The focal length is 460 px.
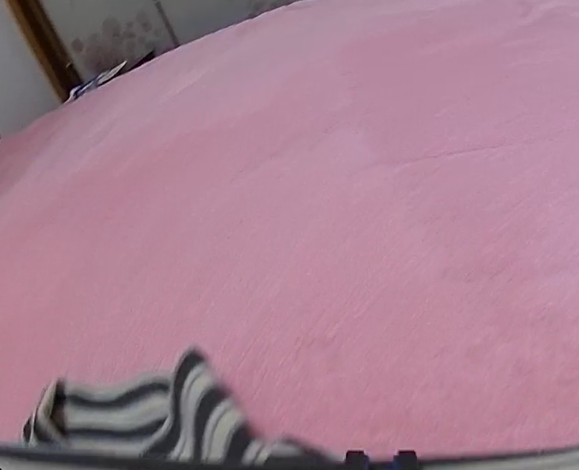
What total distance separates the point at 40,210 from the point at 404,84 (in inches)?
18.35

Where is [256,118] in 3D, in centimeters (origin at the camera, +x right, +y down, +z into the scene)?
(-3.4, -10.9, 41.5)

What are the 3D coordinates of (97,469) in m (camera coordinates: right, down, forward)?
(-0.077, 0.081, 0.143)

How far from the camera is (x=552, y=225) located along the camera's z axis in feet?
0.574

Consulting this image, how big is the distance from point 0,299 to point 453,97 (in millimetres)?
439

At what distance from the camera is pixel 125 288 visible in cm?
27.8

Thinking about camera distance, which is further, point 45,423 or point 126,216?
point 126,216

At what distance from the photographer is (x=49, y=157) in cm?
81.9

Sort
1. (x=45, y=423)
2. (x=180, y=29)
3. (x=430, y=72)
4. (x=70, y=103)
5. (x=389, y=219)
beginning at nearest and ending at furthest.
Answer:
(x=45, y=423) < (x=389, y=219) < (x=430, y=72) < (x=70, y=103) < (x=180, y=29)

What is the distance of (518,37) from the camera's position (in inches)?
14.93

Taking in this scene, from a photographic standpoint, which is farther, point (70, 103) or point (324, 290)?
point (70, 103)

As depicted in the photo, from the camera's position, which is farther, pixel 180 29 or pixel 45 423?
pixel 180 29

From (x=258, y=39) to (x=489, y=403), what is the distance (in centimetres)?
77.1

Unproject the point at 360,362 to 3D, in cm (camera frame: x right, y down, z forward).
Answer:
(2.6, 4.7, 16.1)

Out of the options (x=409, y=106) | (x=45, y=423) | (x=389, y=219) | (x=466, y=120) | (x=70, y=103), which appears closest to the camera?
(x=45, y=423)

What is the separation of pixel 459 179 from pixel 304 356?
12.4cm

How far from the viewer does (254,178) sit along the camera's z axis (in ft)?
1.031

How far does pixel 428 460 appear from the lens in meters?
0.106

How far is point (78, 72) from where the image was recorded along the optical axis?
1.924 meters

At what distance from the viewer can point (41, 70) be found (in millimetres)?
1832

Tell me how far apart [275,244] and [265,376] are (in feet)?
0.275

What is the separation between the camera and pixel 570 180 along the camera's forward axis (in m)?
0.193

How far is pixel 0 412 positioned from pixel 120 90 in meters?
0.905
